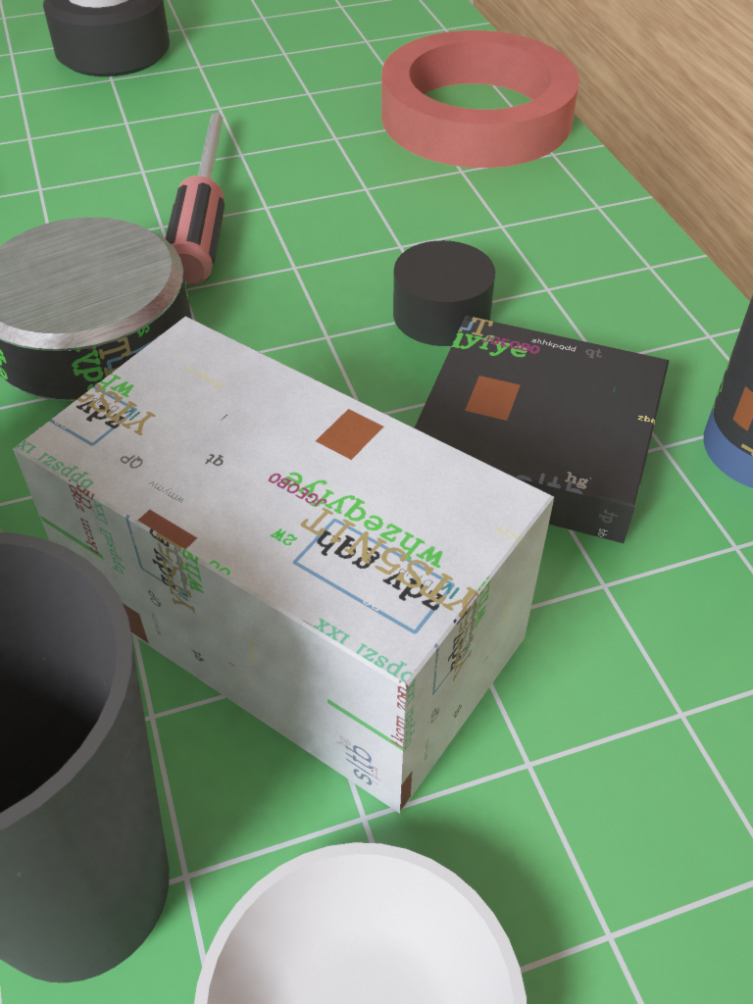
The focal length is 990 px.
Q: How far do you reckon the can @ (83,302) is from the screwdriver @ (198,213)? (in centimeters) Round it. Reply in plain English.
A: The direct distance between the can @ (83,302) and the screwdriver @ (198,213) works out to 9 cm.
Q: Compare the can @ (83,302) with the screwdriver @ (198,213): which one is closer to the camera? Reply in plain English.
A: In the depth comparison of the can @ (83,302) and the screwdriver @ (198,213), the closer one is the can.
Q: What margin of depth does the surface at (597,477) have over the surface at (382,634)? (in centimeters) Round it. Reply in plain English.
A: How much farther the surface at (597,477) is than the surface at (382,634) from the camera: 10 cm.
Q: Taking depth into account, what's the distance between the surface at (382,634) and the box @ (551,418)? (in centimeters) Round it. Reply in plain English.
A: The box @ (551,418) lies at a distance from the surface at (382,634) of about 15 cm.
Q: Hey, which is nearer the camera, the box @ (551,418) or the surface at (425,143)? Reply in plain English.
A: When the box @ (551,418) and the surface at (425,143) are compared by distance to the camera, the closer is the box @ (551,418).
